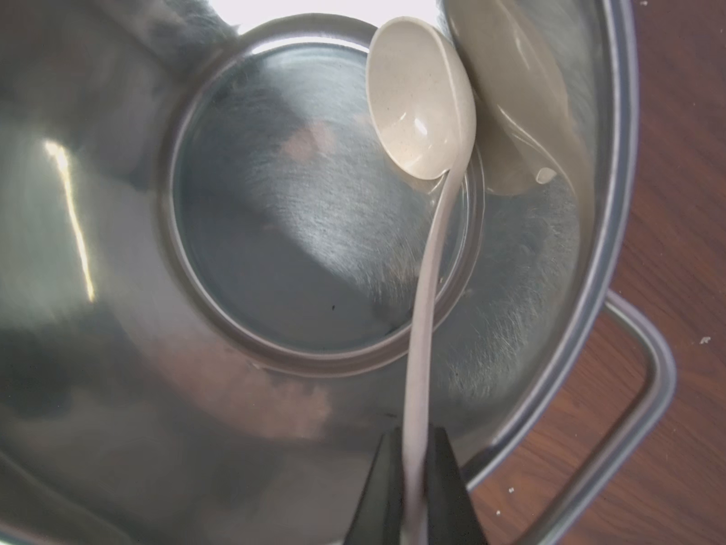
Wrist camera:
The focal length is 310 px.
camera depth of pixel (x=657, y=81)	23 cm
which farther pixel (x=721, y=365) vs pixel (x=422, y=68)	pixel (x=721, y=365)
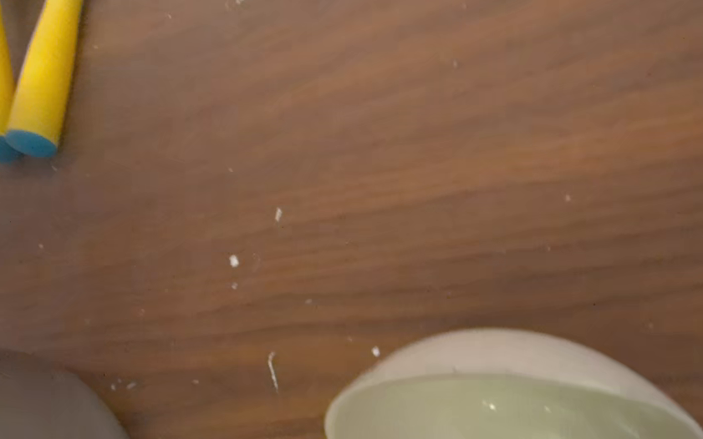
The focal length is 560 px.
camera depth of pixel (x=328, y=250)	23 cm
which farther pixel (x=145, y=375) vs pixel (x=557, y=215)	pixel (x=145, y=375)
